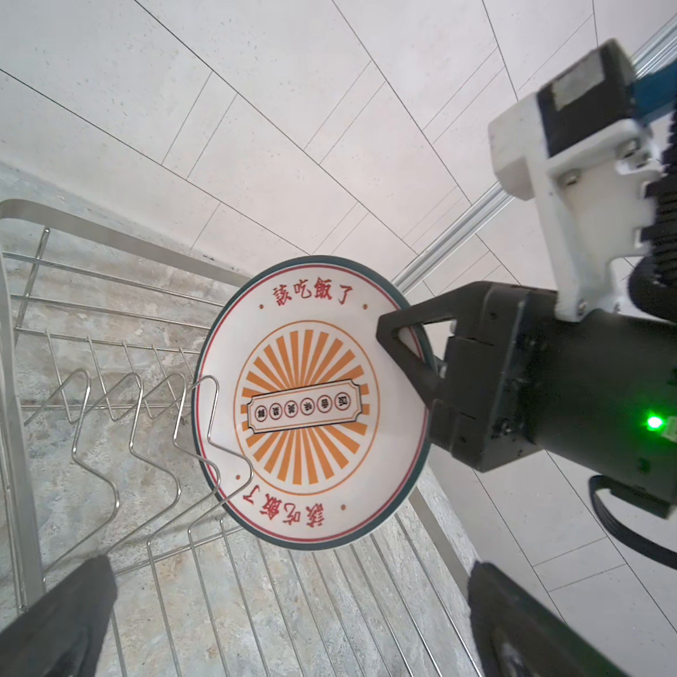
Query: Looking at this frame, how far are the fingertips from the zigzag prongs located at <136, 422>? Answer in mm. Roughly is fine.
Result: roughly 235 mm
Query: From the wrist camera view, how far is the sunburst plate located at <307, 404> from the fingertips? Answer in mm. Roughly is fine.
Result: roughly 189 mm
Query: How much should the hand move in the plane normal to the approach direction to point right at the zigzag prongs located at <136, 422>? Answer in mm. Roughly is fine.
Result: left 122 mm / down 89 mm
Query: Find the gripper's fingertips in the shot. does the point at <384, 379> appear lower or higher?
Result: higher
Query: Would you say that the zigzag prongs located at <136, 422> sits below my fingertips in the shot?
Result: no
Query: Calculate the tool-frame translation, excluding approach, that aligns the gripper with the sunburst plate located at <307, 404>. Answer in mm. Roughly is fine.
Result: right 11 mm / down 71 mm
